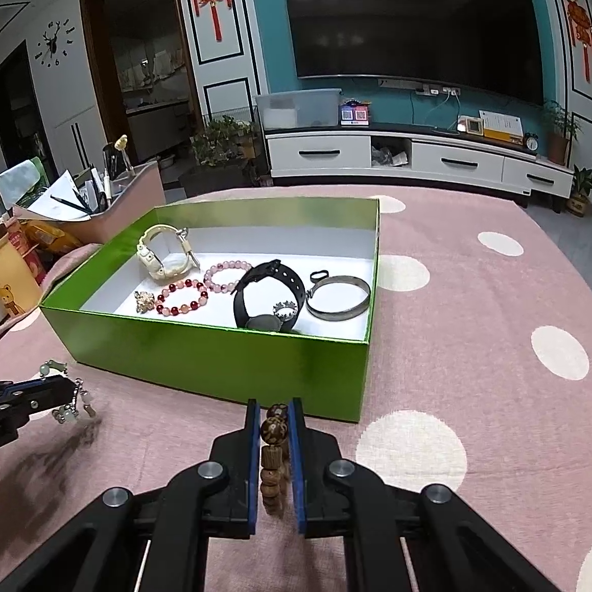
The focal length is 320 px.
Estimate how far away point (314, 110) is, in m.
1.453
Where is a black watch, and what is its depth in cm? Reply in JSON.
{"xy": [276, 322], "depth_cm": 26.3}
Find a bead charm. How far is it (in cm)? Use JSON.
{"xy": [219, 288], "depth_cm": 32.0}
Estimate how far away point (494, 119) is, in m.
1.311
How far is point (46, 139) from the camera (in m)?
2.016
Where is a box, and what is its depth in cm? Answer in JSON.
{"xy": [233, 363], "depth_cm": 18.3}
